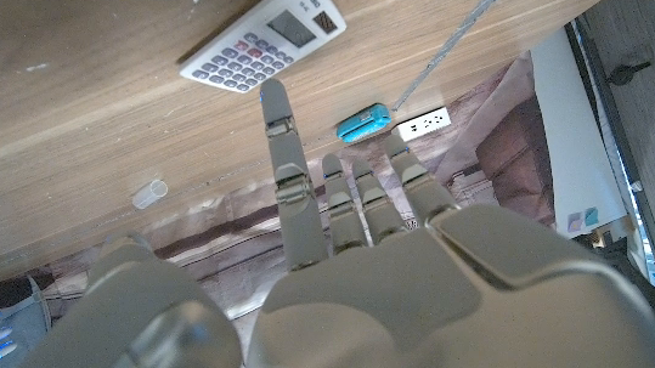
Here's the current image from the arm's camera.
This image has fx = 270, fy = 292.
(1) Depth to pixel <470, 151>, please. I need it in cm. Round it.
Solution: Roughly 78 centimeters.
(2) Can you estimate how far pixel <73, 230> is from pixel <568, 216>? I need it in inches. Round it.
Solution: Roughly 80 inches.
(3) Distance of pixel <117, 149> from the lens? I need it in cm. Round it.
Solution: Roughly 23 centimeters.
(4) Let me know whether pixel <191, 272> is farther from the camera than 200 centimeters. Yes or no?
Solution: No.
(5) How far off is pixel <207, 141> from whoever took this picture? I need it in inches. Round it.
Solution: Roughly 11 inches.
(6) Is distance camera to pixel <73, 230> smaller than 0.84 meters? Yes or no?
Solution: Yes.
